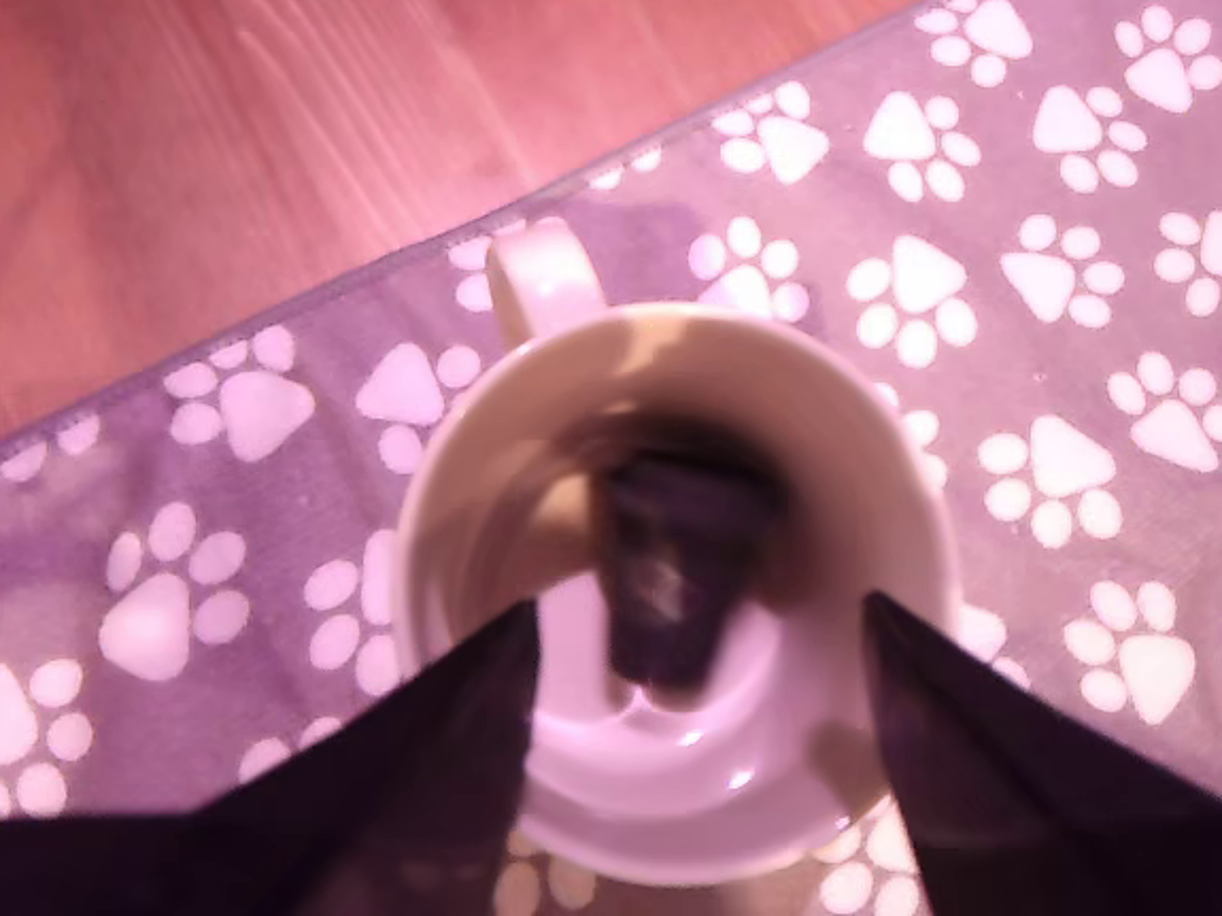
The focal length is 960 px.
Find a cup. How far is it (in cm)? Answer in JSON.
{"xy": [710, 787], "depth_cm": 17.2}
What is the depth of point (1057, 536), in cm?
22.8
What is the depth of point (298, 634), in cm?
19.8
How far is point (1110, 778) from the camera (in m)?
0.08
